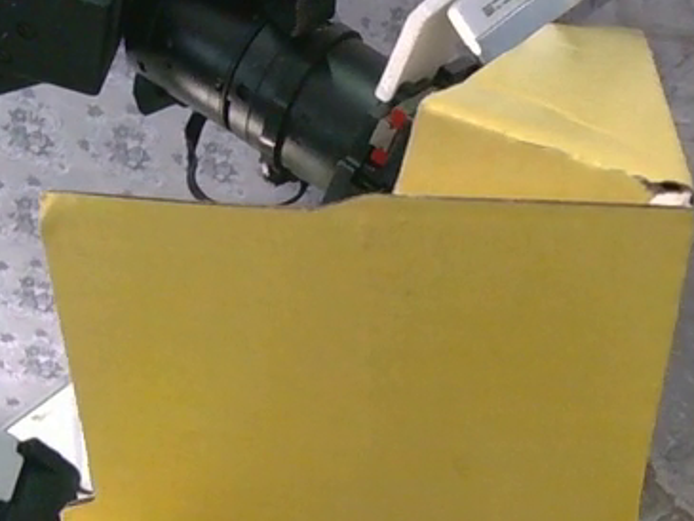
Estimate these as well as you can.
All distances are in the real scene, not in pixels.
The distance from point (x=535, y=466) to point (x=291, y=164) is 215 mm.
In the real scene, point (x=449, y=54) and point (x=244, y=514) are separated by 210 mm, point to point.
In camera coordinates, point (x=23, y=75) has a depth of 272 mm.
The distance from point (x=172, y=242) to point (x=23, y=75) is 222 mm.
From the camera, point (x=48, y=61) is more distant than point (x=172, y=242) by 189 mm.
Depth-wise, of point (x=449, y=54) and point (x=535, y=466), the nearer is point (x=535, y=466).
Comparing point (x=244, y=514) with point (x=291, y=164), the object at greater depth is point (x=291, y=164).
